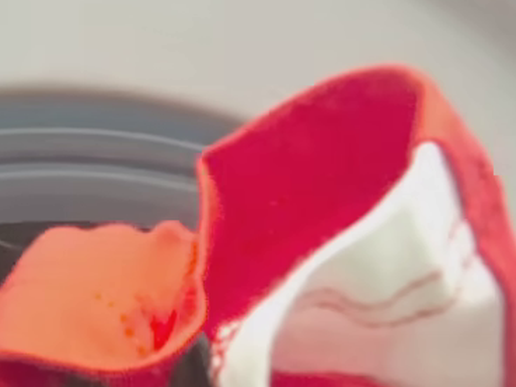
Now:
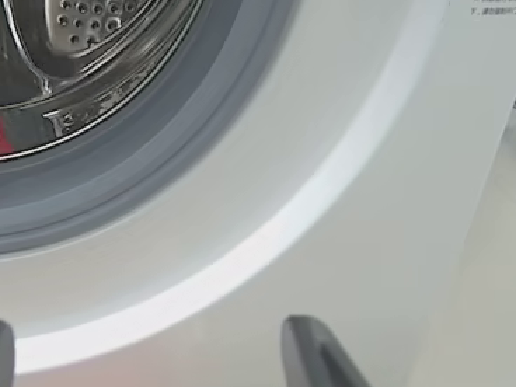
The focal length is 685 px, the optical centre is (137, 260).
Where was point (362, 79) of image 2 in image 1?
out of view
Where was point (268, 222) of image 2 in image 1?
out of view
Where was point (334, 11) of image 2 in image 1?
out of view
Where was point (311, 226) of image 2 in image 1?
out of view
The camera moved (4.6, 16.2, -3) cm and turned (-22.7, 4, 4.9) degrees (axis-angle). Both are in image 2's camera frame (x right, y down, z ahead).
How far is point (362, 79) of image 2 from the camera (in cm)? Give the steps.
Same point in image 1: out of view, so can't triangulate
Estimated depth ≈ 34.2 cm
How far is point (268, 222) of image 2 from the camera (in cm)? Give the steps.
Same point in image 1: out of view, so can't triangulate
Estimated depth ≈ 38.3 cm
